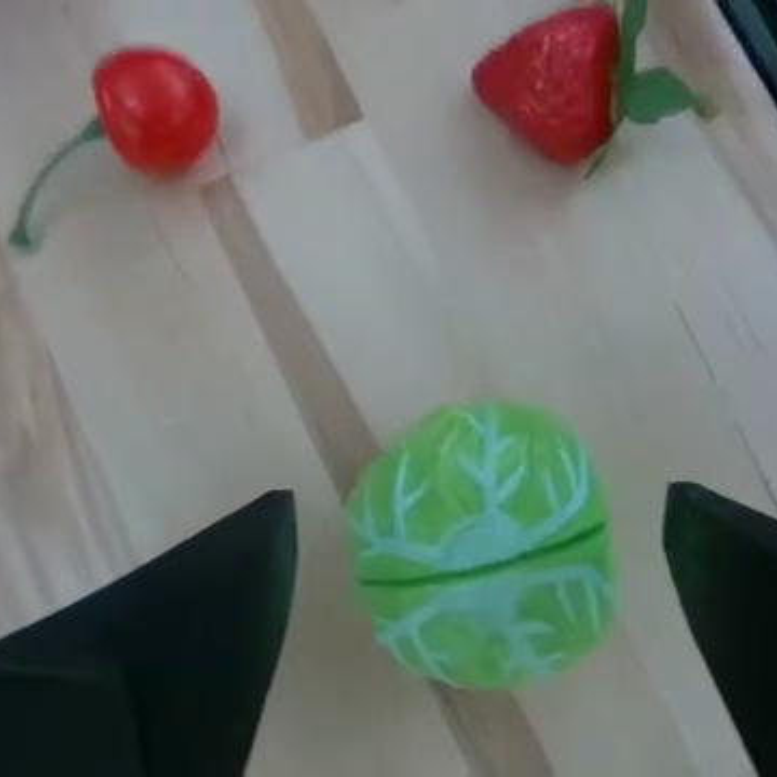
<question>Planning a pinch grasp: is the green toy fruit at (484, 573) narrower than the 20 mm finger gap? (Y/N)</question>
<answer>N</answer>
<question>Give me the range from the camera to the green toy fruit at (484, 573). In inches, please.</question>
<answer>approx. 4.5 in</answer>
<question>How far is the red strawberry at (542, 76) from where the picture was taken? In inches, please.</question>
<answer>approx. 5.9 in</answer>
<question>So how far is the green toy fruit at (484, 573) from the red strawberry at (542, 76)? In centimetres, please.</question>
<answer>approx. 10.5 cm</answer>
